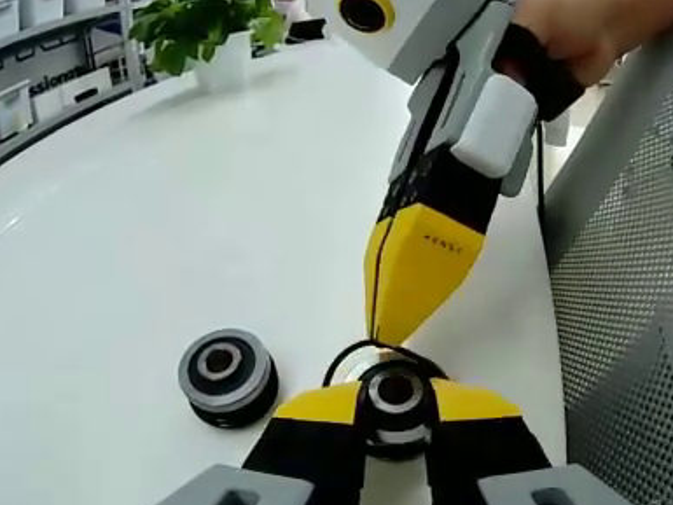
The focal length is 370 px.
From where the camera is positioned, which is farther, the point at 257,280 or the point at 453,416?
the point at 257,280

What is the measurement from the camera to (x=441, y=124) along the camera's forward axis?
122mm

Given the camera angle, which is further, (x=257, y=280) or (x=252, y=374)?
(x=257, y=280)

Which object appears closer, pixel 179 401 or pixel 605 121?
pixel 179 401

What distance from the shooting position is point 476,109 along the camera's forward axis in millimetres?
104

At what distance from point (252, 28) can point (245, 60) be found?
0.268 ft

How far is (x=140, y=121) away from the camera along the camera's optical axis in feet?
2.14

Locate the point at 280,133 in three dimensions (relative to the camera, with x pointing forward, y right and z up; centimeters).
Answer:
(44.0, -7.3, 14.4)

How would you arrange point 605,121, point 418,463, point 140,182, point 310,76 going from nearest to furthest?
point 418,463, point 605,121, point 140,182, point 310,76

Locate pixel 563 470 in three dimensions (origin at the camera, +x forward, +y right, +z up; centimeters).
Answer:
(5.4, 4.2, -4.5)

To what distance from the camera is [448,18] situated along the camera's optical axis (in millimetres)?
124

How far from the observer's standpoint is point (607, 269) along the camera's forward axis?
16.7 centimetres

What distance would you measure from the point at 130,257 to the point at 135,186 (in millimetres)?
151

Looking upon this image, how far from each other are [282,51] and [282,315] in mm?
1491

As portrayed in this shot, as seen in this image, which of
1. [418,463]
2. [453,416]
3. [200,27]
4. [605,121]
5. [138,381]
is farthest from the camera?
[200,27]

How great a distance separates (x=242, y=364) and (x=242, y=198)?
19.1 cm

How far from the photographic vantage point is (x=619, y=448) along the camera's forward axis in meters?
0.11

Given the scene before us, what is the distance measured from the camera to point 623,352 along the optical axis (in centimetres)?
13.3

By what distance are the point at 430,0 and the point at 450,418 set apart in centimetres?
14.7

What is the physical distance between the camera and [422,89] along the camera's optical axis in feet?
0.55

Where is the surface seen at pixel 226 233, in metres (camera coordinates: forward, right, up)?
(0.267, -0.082, 0.013)

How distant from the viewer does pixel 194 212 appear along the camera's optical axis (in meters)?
0.30

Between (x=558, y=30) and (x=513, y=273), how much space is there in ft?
0.45
